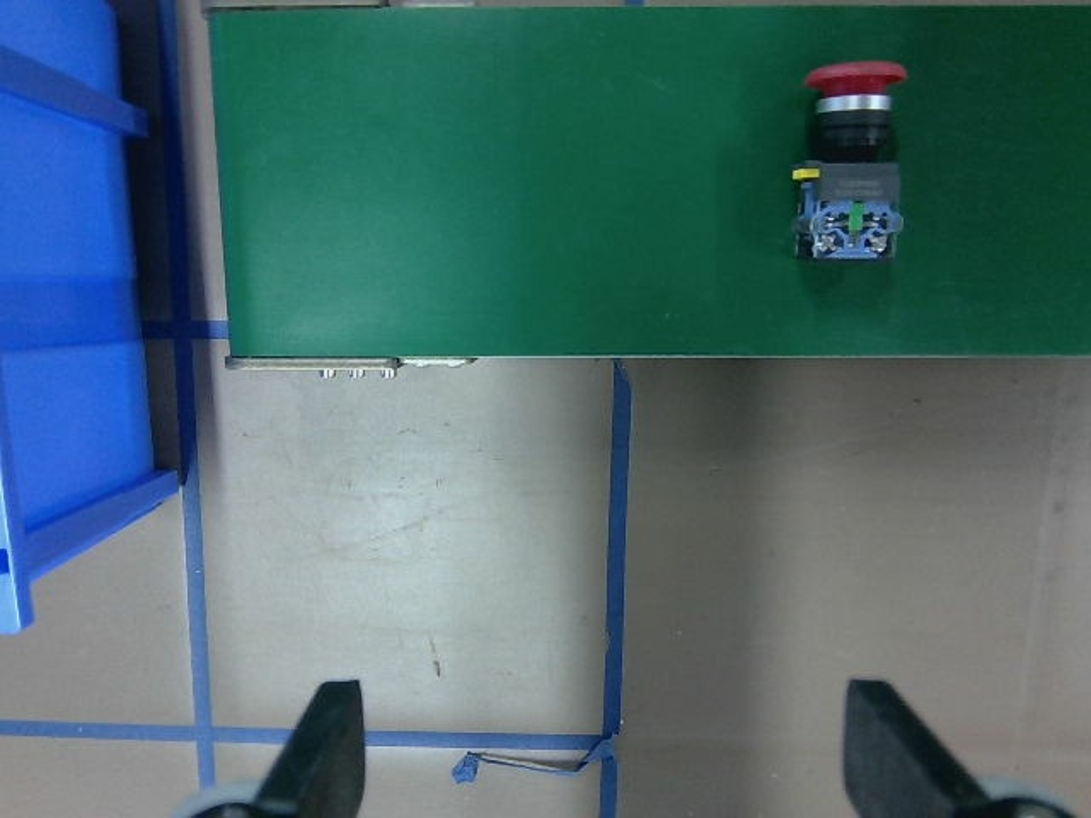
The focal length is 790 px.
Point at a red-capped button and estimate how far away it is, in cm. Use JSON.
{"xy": [846, 77], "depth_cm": 32.7}
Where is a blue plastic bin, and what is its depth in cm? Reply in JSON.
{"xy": [80, 478], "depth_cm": 36.7}
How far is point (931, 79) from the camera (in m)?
0.339
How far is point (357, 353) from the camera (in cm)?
35.9
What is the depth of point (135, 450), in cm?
41.7
